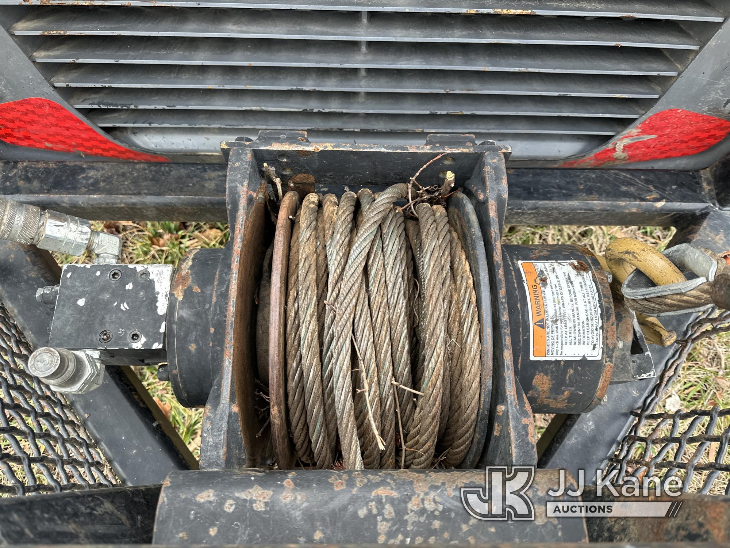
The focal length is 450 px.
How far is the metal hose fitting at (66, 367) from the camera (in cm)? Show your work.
Endpoints: (27, 364), (103, 376)
Physical size ~ 7.4 cm
Size in pixels = sqrt((103 - 27)**2 + (376 - 364)**2) = 77 px
Depth = focal length * physical size / size in pixels = 450 * 7.4 / 77 = 43.2 cm
